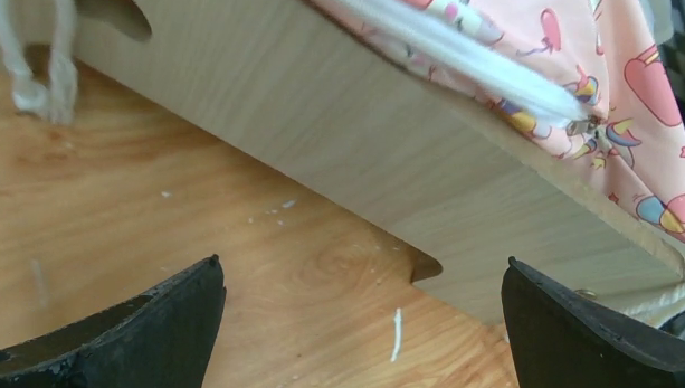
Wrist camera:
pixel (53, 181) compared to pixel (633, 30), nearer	pixel (633, 30)
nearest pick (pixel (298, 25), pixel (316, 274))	pixel (298, 25)
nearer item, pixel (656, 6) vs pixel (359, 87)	pixel (359, 87)
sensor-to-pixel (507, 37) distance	15.1cm
